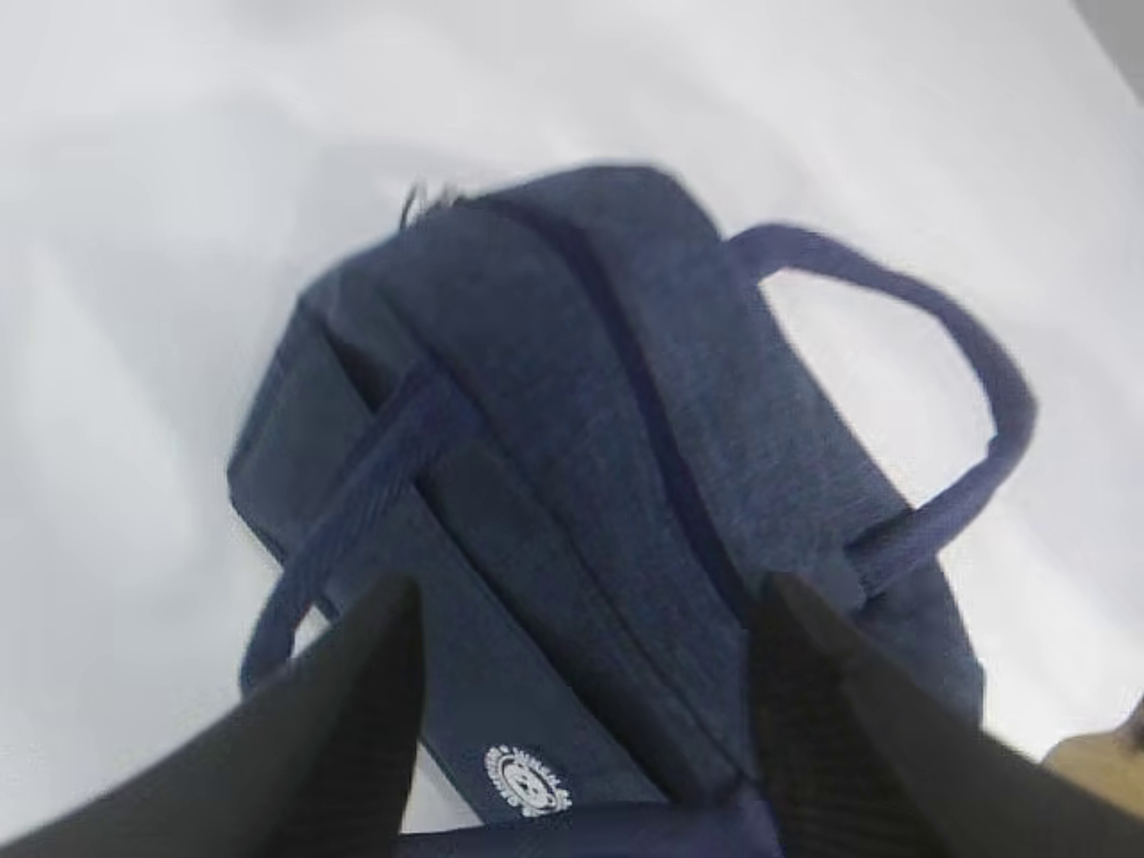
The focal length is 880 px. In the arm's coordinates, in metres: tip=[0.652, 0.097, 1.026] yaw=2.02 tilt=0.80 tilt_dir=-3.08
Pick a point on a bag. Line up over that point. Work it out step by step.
Bag: at (590, 412)
Where the gripper would land: (336, 695)
Gap right in the image ≈ 0.031 m
Gap up in the image ≈ 0.062 m
Image right, in the arm's axes = (cos(yaw), sin(yaw)) = (cos(2.02), sin(2.02)) = (-0.434, 0.901)
Image up, in the arm's axes = (-sin(yaw), cos(yaw)) = (-0.901, -0.434)
Move = gap right * image right + gap up * image up = 0.031 * (-0.434, 0.901) + 0.062 * (-0.901, -0.434) = (-0.069, 0.001) m
New position = tip + move = (0.652, 0.097) + (-0.069, 0.001) = (0.583, 0.098) m
Distance to move = sqrt((-0.069)^2 + 0.001^2) = 0.069 m
Lined up before moving (within 0.02 m)? 0.069 >= 0.02, so no
